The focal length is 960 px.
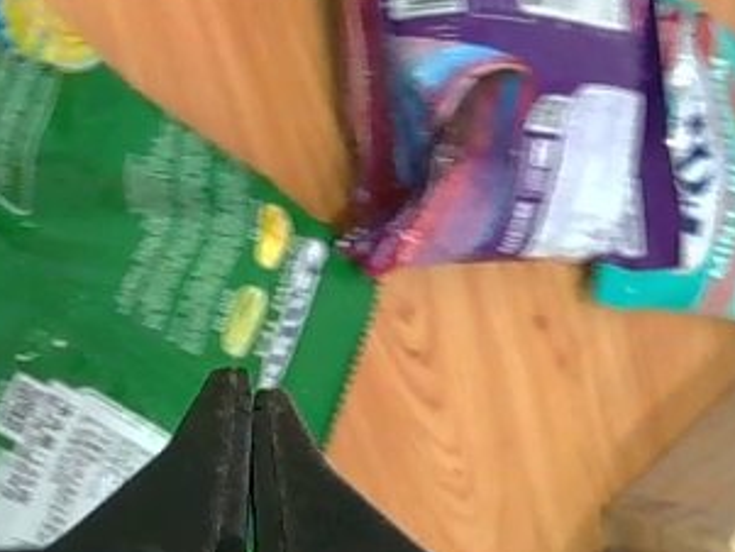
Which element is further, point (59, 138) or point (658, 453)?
point (658, 453)

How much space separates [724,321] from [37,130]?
15.32 inches

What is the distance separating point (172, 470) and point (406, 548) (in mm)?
29

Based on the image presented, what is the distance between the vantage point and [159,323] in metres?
0.20

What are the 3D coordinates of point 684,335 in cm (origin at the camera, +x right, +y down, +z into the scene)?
(14.4, 2.8, 45.5)

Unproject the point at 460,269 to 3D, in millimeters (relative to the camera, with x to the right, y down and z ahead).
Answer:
(31, -2, 329)

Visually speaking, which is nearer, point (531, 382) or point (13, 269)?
point (13, 269)

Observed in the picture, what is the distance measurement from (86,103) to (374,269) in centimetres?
10.3

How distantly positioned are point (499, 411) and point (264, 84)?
15.3 cm

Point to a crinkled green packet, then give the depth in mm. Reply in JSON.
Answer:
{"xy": [69, 228], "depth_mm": 185}

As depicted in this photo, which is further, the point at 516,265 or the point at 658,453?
the point at 658,453

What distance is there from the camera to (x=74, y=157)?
18.9cm

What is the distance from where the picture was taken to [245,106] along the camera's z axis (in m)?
0.26

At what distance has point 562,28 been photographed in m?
0.29

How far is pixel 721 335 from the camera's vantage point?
484mm

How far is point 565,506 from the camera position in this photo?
15.06 inches

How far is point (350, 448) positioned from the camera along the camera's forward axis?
0.29 metres

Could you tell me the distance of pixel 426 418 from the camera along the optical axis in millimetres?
317

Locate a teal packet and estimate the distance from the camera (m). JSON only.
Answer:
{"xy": [716, 167], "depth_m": 0.411}
